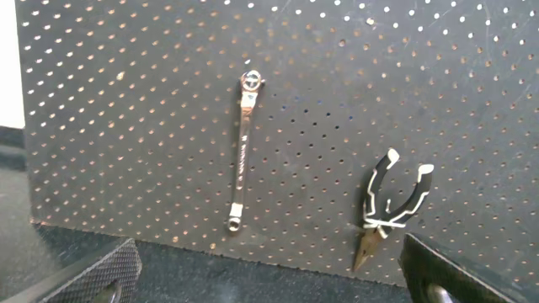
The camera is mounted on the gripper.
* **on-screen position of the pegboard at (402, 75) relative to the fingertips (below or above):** Above
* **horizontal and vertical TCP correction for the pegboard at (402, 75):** Right 136 mm / up 17 mm
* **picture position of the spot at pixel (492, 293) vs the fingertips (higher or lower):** Lower
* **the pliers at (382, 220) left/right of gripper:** Right
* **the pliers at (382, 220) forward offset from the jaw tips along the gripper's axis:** 182 mm
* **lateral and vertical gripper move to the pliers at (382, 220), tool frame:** Right 125 mm / down 135 mm
